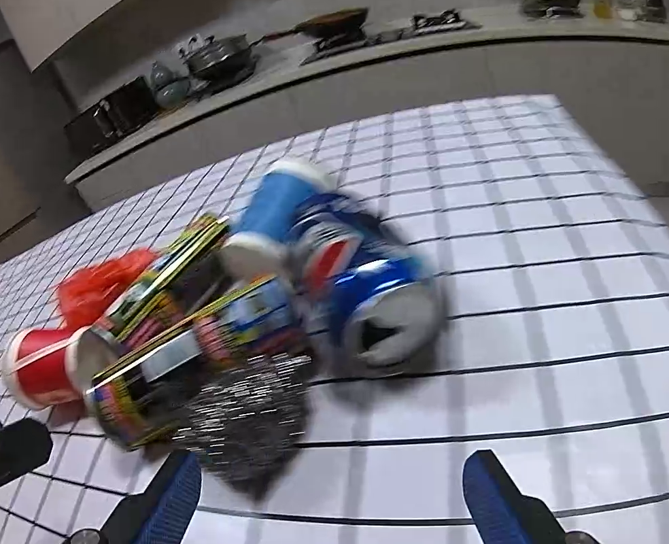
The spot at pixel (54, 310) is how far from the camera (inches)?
around 16.9 inches
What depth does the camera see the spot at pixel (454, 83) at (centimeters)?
around 142.7 centimeters
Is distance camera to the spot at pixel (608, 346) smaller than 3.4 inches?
no
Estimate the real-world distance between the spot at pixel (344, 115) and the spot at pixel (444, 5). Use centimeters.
around 84.8 centimeters
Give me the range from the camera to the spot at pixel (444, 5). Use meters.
around 1.669 meters
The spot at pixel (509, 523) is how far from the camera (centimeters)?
around 7.2 centimeters
